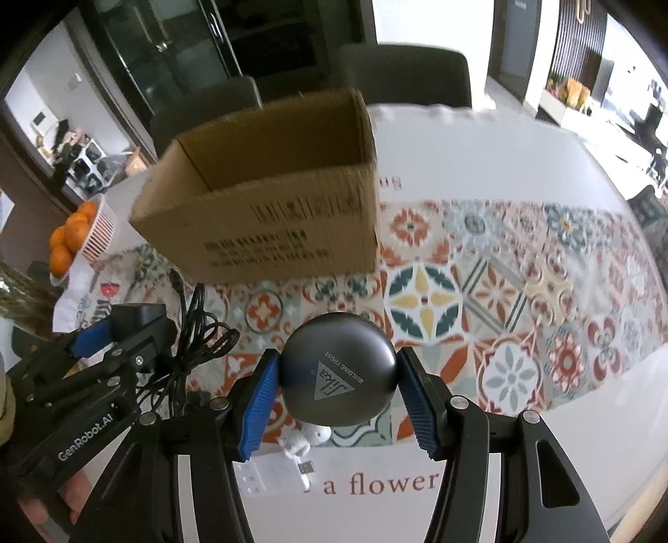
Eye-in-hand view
depth separation the spot at pixel (x=294, y=407) to the spot at pixel (x=147, y=150): 109.9 cm
nearer of the spot at pixel (x=330, y=361) and the spot at pixel (x=436, y=157): the spot at pixel (x=330, y=361)
the spot at pixel (x=370, y=257) distance from lens: 25.5 cm
